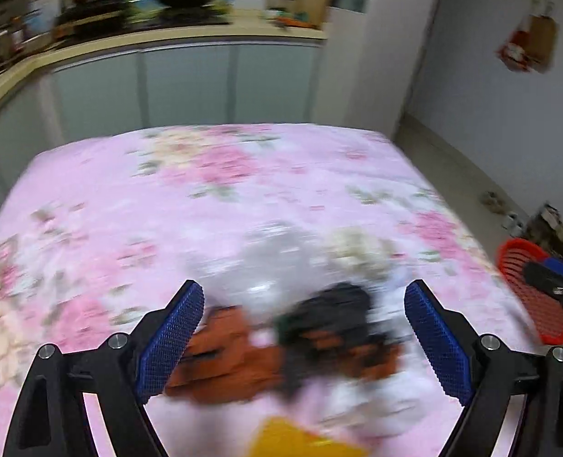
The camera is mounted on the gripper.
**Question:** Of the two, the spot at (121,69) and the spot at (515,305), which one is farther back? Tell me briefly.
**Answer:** The spot at (121,69) is more distant.

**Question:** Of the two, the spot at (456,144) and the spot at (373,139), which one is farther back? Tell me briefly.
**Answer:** The spot at (456,144) is more distant.

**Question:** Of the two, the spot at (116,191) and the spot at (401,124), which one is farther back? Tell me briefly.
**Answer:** The spot at (401,124) is more distant.

